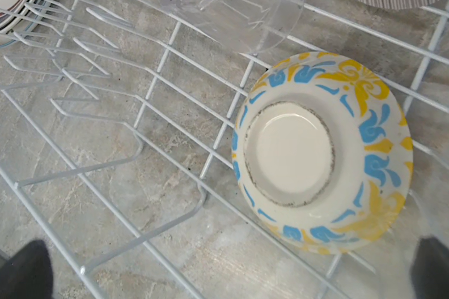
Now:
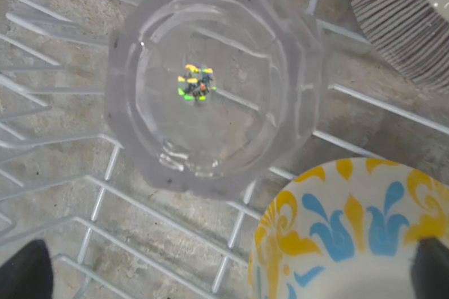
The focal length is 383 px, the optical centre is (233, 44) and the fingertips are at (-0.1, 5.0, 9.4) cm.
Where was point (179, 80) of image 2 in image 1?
out of view
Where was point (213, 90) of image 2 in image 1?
out of view
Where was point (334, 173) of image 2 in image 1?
[295, 58]
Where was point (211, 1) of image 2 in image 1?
out of view
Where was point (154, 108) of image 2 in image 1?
out of view
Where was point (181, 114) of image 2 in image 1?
out of view
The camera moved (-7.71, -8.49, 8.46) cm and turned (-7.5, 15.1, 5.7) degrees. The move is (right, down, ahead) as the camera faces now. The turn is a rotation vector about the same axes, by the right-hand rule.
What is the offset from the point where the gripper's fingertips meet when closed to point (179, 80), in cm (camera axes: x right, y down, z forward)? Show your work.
Same point in image 1: out of view, so can't triangulate
Depth ≈ 12.3 cm
Right of the camera = (x - centre x) · depth / focal length = (179 - 233) · 12.3 / 383 = -1.7 cm
Down from the camera = (y - centre y) · depth / focal length = (80 - 44) · 12.3 / 383 = 1.2 cm
Offset = (right, down, depth) - fingertips = (-1.7, 1.2, 12.3) - (-0.1, 5.0, 9.4) = (-1.6, -3.8, 2.9) cm
If I closed now, would that point be between the fingertips? no
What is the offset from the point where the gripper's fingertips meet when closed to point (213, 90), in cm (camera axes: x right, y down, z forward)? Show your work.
Same point in image 1: out of view, so can't triangulate
Depth ≈ 12.1 cm
Right of the camera = (x - centre x) · depth / focal length = (213 - 233) · 12.1 / 383 = -0.6 cm
Down from the camera = (y - centre y) · depth / focal length = (90 - 44) · 12.1 / 383 = 1.5 cm
Offset = (right, down, depth) - fingertips = (-0.6, 1.5, 12.1) - (-0.1, 5.0, 9.4) = (-0.5, -3.5, 2.7) cm
If I closed now, would that point be between the fingertips? no
